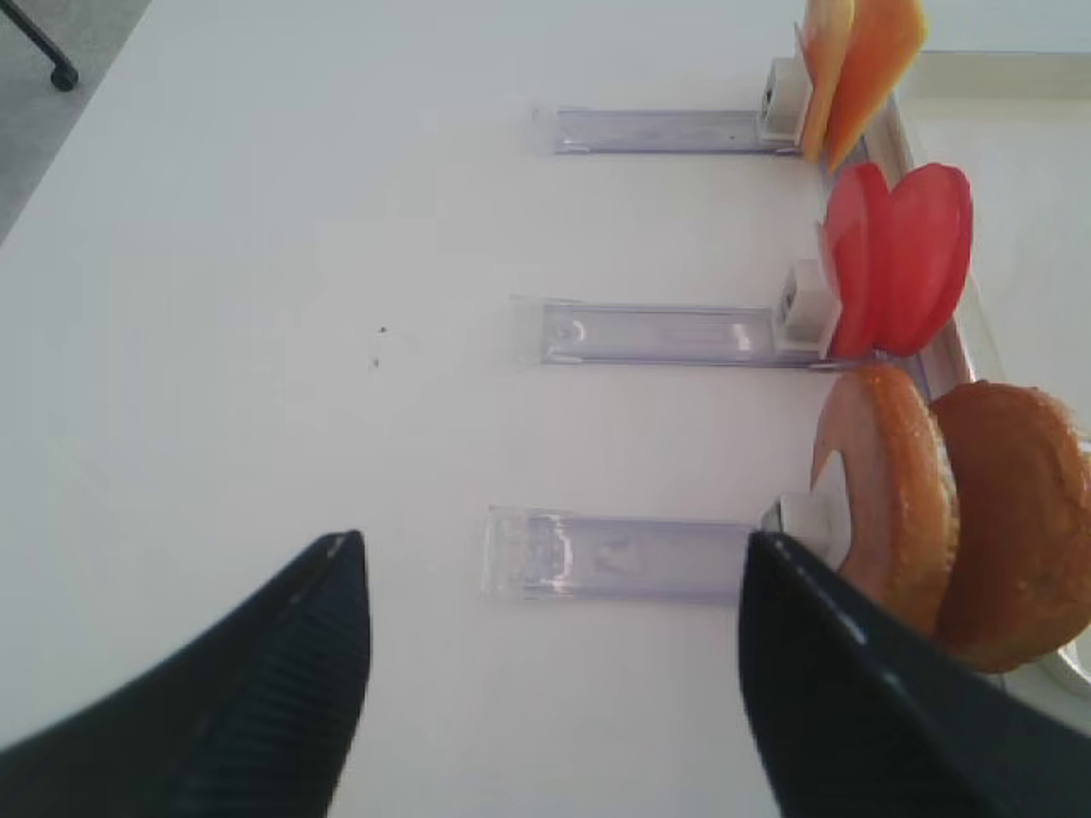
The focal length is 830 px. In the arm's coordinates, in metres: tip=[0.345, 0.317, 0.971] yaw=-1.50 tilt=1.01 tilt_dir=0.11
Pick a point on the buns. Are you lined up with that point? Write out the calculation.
Buns: at (946, 513)
Spot straight below the gripper: (588, 808)
Gap right in the image ≈ 0.104 m
Gap up in the image ≈ 0.057 m
Image right, in the arm's axes = (cos(yaw), sin(yaw)) = (cos(-1.50), sin(-1.50)) = (0.071, -0.997)
Image up, in the arm's axes = (-sin(yaw), cos(yaw)) = (0.997, 0.071)
Move = gap right * image right + gap up * image up = 0.104 * (0.071, -0.997) + 0.057 * (0.997, 0.071) = (0.064, -0.100) m
New position = tip + move = (0.345, 0.317) + (0.064, -0.100) = (0.409, 0.217) m
Distance to move = sqrt(0.064^2 + (-0.100)^2) = 0.119 m
Lined up (within 0.02 m)? 0.119 >= 0.02, so no
